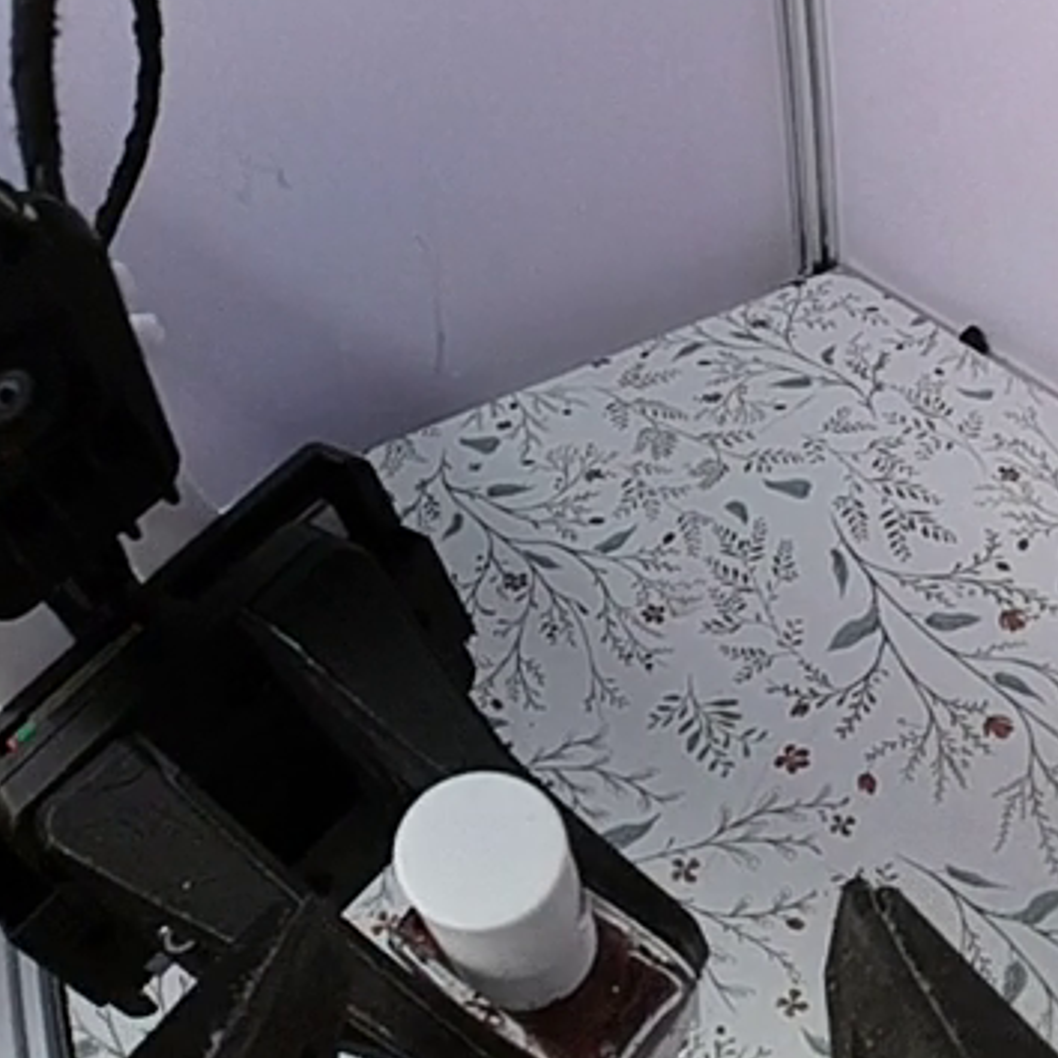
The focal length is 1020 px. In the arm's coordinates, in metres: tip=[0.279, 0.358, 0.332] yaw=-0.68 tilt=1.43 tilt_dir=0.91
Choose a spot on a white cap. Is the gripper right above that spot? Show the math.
White cap: at (485, 865)
Going straight down, the gripper lands at: (578, 945)
Error right in the picture ≈ -0.006 m
Error up in the picture ≈ 0.001 m
Picture right, in the arm's axes = (cos(yaw), sin(yaw)) = (cos(-0.68), sin(-0.68)) = (0.778, -0.629)
Picture up, in the arm's axes = (-sin(yaw), cos(yaw)) = (0.629, 0.778)
Move = error right × picture right + error up × picture up = -0.006 × (0.778, -0.629) + 0.001 × (0.629, 0.778) = (-0.004, 0.005) m
Target = tip + move = (0.279, 0.358) + (-0.004, 0.005) = (0.275, 0.363) m
Distance to move = √((-0.004)² + 0.005²) = 0.006 m
Lined up (within 0.02 m)? 0.006 < 0.02, so yes
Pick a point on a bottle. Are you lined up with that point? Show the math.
Bottle: at (506, 930)
Going straight down, the gripper lands at: (578, 945)
Error right in the picture ≈ -0.005 m
Error up in the picture ≈ -0.004 m
Picture right, in the arm's axes = (cos(yaw), sin(yaw)) = (cos(-0.68), sin(-0.68)) = (0.778, -0.629)
Picture up, in the arm's axes = (-sin(yaw), cos(yaw)) = (0.629, 0.778)
Move = error right × picture right + error up × picture up = -0.005 × (0.778, -0.629) + (-0.004) × (0.629, 0.778) = (-0.006, 0.000) m
Target = tip + move = (0.279, 0.358) + (-0.006, 0.000) = (0.273, 0.358) m
Distance to move = √((-0.006)² + 0.000²) = 0.006 m
Lined up (within 0.02 m)? 0.006 < 0.02, so yes
